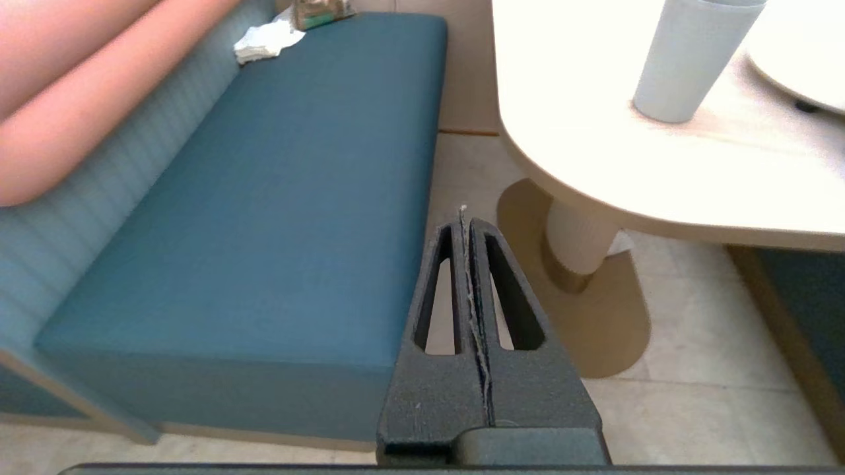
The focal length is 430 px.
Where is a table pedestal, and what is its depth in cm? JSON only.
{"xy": [597, 312], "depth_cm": 112.4}
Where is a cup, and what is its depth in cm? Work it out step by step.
Pixel: (705, 25)
Edges: (657, 26), (723, 69)
Size in the image = sqrt((723 - 657)^2 + (69 - 26)^2) = 79 px
True size ≈ 6.9 cm
Distance = focal length * true size / size in the image = 430 * 6.9 / 79 = 37.6 cm
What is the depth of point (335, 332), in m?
0.559
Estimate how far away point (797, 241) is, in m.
0.326
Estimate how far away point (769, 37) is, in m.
0.472
